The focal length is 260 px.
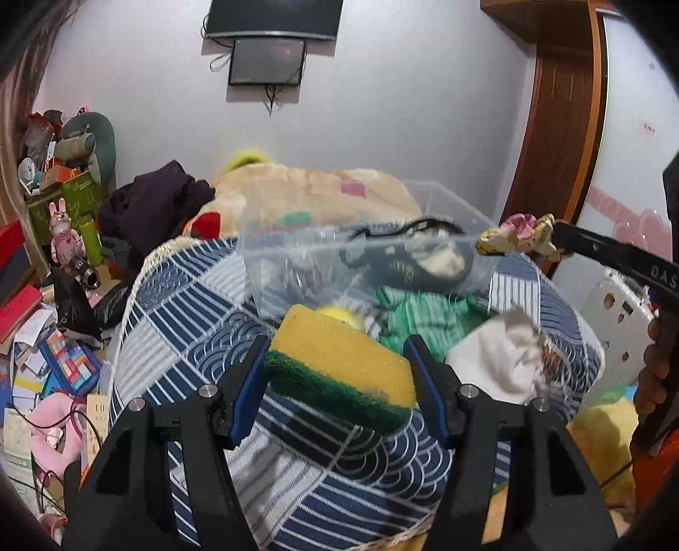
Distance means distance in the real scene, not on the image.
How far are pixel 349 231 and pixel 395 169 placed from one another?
4.948 feet

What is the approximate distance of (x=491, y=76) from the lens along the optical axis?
52.55 inches

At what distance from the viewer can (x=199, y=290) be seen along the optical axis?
249 mm

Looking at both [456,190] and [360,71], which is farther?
[456,190]

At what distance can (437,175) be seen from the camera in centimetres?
177.4

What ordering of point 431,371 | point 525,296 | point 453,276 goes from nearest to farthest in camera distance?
point 431,371 → point 453,276 → point 525,296

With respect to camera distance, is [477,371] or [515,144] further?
[515,144]

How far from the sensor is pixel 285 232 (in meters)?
0.35

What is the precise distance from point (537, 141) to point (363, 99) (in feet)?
5.08

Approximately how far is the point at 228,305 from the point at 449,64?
200.5 centimetres

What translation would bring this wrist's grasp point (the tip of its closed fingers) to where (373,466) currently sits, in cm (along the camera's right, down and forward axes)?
(2.1, 8.7, 0.1)

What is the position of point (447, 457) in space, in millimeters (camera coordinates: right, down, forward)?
(71, 123, 133)

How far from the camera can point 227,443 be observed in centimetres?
6.1

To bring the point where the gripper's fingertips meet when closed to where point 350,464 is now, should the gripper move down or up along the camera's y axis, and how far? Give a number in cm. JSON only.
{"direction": "down", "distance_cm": 8.5}

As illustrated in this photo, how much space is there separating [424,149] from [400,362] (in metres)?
1.86

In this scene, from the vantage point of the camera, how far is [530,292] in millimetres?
272

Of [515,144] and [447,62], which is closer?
[447,62]

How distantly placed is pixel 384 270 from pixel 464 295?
0.11m

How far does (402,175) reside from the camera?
1.71 meters

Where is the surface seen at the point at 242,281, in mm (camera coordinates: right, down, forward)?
(-105, 7, 264)

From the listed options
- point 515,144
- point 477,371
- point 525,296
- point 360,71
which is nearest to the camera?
point 477,371

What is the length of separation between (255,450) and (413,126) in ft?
6.04

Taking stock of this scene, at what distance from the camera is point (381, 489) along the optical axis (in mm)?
117

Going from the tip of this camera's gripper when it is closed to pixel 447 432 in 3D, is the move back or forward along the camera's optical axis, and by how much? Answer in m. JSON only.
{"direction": "back", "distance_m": 0.069}

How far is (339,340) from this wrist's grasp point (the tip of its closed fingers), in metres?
0.03

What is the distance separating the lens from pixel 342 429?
6.06 inches

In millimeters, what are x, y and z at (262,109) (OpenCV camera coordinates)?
(-440, -938, 1217)
